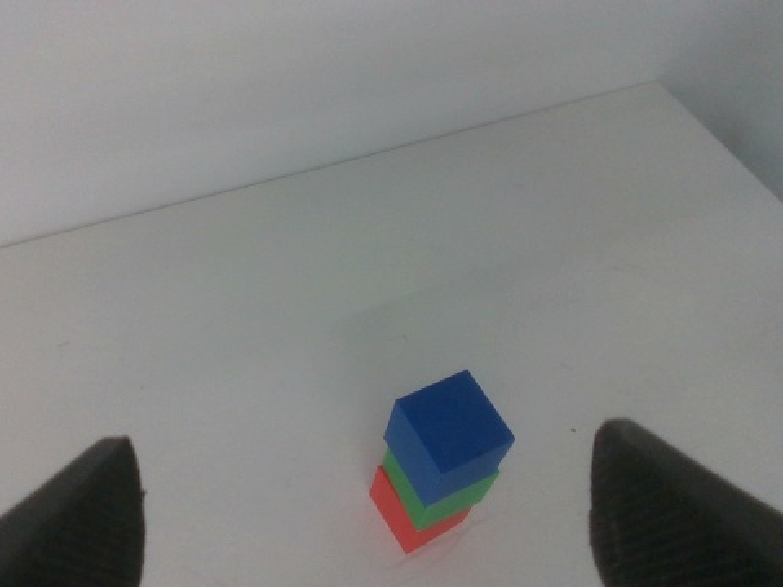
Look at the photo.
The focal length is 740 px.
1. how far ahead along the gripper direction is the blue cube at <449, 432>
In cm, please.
26.0 centimeters
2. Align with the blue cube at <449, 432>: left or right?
right
